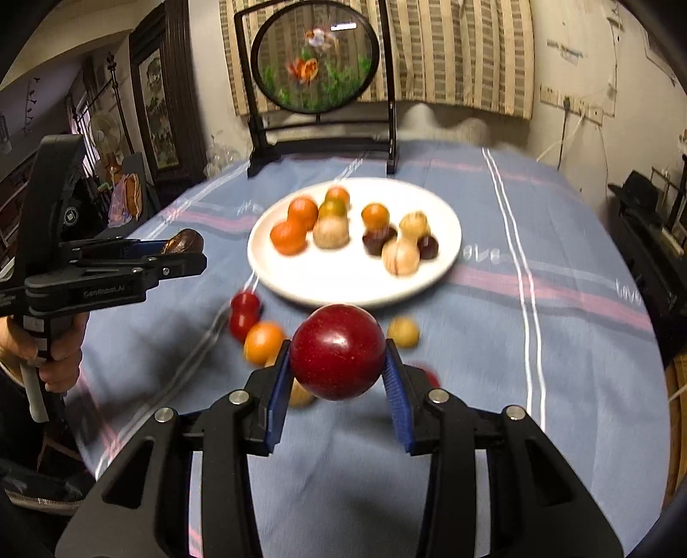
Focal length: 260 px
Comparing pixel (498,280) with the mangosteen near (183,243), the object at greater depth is pixel (498,280).
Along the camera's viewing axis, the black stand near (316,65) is 430 millimetres out.
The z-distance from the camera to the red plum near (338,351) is 92 millimetres.
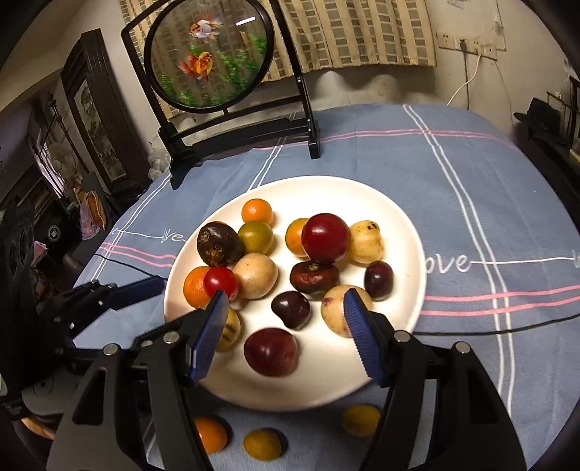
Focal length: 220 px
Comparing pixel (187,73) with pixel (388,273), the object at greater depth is pixel (187,73).
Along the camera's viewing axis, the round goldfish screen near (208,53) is 309 millimetres out.
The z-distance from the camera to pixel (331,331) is 167 millimetres.
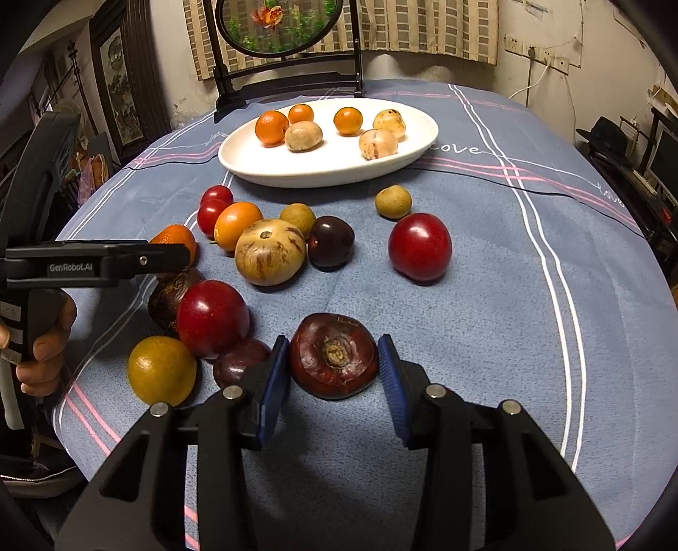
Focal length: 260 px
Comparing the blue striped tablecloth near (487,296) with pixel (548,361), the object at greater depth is the blue striped tablecloth near (487,296).
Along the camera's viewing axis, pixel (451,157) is 244 millimetres out.
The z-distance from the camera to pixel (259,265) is 141 millimetres.
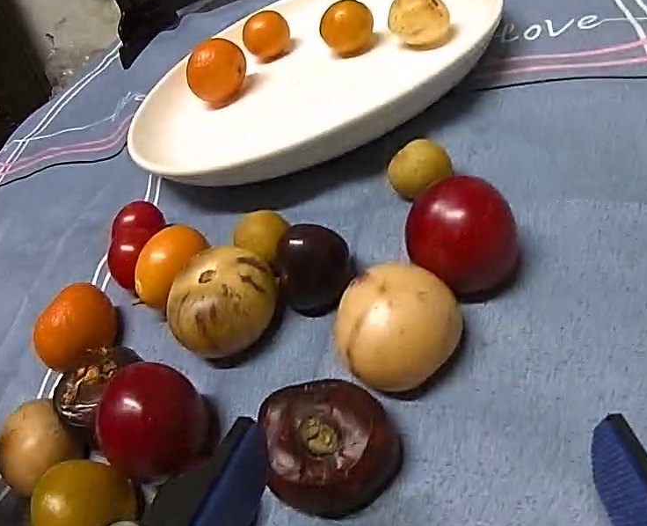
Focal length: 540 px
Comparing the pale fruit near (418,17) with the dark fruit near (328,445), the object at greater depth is the pale fruit.
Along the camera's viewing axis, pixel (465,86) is 275 millimetres out.
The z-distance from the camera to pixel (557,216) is 190 millimetres.
